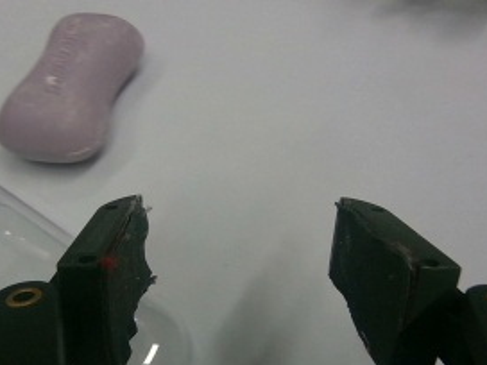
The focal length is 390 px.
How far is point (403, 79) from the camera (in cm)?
20.4
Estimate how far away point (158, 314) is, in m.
0.14
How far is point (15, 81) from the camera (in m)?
0.22
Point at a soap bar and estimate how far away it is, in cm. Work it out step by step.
Pixel: (70, 86)
Edge pixels: (31, 70), (113, 106)
Apparent span = √((113 - 31)² + (106 - 70)²) = 90 px
True span ≈ 3.9 cm
Distance from the camera = focal length · true span / apparent span = 390 · 3.9 / 90 = 16.9 cm
